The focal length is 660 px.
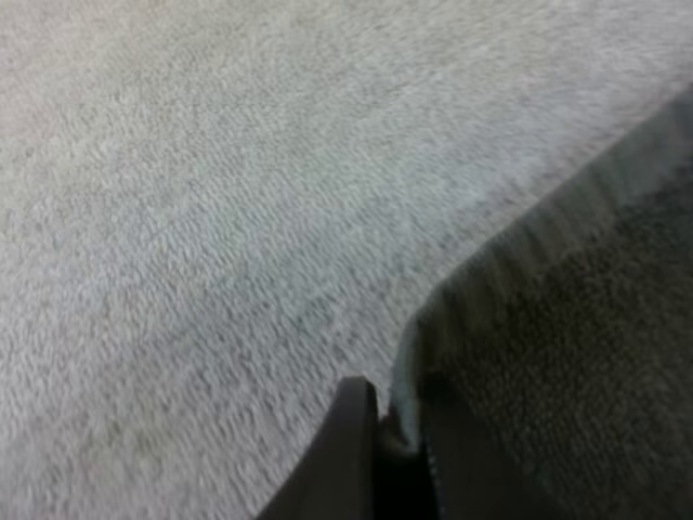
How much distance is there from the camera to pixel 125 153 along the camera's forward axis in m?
0.227

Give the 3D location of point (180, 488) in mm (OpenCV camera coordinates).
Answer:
(-49, 60, 183)

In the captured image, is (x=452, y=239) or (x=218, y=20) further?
(x=218, y=20)

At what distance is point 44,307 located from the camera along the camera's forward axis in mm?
208

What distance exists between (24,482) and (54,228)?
8.0cm

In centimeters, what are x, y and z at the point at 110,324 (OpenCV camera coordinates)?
(-7.6, 1.7, 20.4)

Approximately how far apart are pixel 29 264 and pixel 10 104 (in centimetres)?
6.8

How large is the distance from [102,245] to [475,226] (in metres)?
0.119

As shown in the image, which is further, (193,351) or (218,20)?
(218,20)

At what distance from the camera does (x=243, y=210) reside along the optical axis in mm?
214

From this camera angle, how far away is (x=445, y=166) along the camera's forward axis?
0.214 m

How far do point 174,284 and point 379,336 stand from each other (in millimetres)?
70

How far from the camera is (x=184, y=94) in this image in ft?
0.768

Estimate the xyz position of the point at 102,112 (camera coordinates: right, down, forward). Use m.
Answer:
(-0.091, -0.056, 0.235)

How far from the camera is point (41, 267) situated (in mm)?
214

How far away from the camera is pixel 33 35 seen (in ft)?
0.828

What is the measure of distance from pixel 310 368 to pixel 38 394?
82 millimetres

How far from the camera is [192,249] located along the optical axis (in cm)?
21.1

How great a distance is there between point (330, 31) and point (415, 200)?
78 millimetres

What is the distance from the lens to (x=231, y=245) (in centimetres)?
21.0
